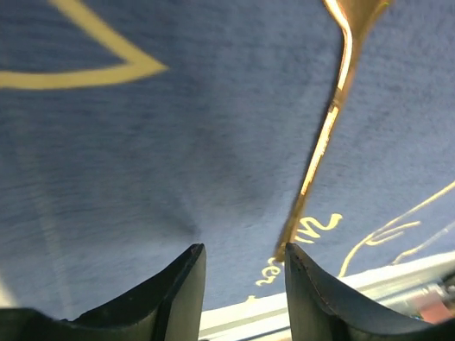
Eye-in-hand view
How far is it from the fingertips to the blue cloth at (91, 183)? Measure in inches. Reply in plain English.
Answer: I'd put it at 2.8 inches.
How far forward of the tool tip is the gold spoon at (355, 16), along the tool axis? Measure in inches. Reply in plain English.
Answer: Around 0.4 inches forward.
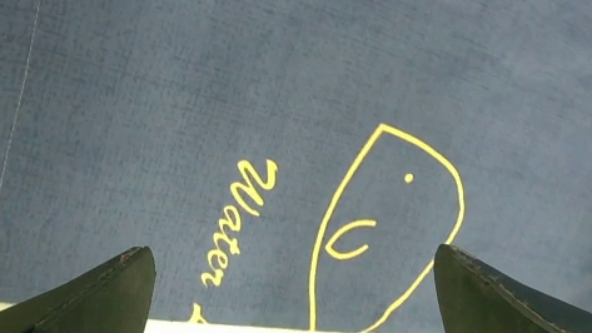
How far is it from the fingertips to the blue cloth at (296, 69)? Measure in inches. Reply in plain English.
Answer: I'd put it at 6.2 inches.
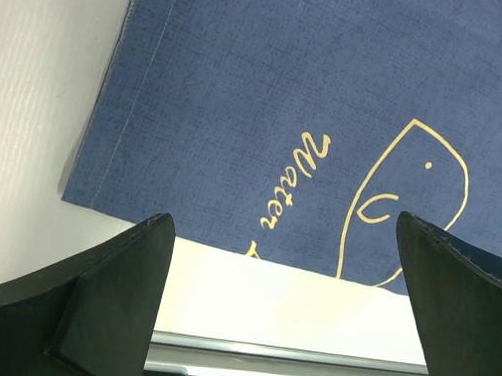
How far is it from the fingertips to the blue cloth at (306, 88)? Measure in inches. Reply in plain English.
Answer: I'd put it at 6.1 inches.
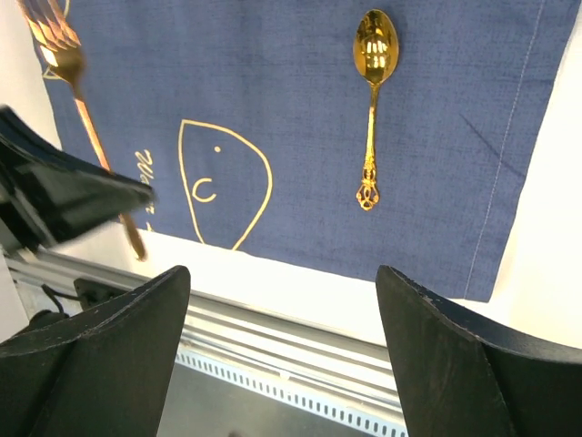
How far is it from the fingertips to the gold spoon at (376, 38)? Measure in inches. Reply in plain English.
Answer: I'd put it at 7.9 inches.
